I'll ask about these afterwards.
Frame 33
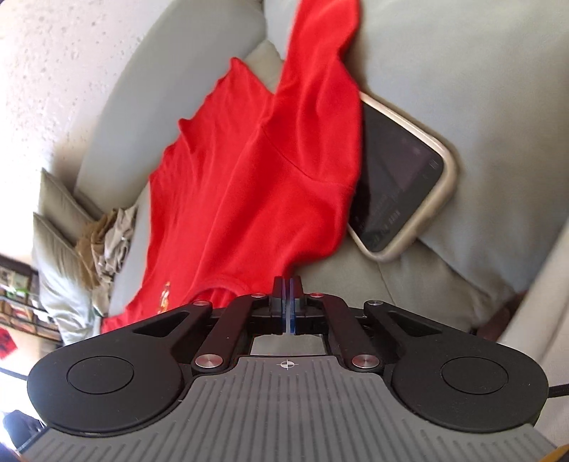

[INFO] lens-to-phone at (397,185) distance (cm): 14.9
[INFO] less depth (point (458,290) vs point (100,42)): point (458,290)
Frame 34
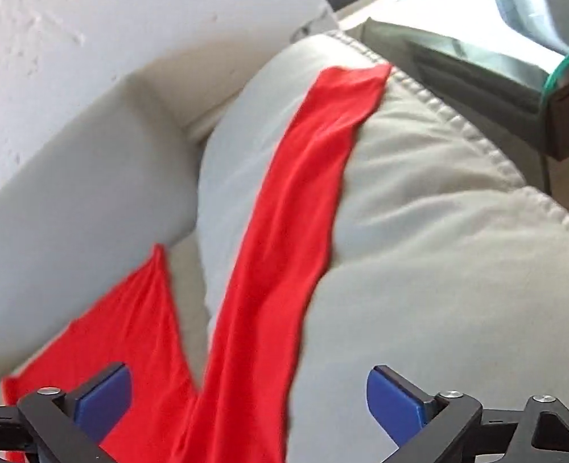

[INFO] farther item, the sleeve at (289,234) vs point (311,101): point (311,101)
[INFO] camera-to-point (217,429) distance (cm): 27.8
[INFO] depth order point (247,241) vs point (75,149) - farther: point (75,149)
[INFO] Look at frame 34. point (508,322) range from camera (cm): 18.2
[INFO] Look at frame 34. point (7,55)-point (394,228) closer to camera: point (394,228)
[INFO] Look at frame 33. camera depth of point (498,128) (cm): 9.6
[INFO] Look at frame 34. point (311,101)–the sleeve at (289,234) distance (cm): 16.8
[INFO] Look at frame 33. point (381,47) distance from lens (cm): 15.4
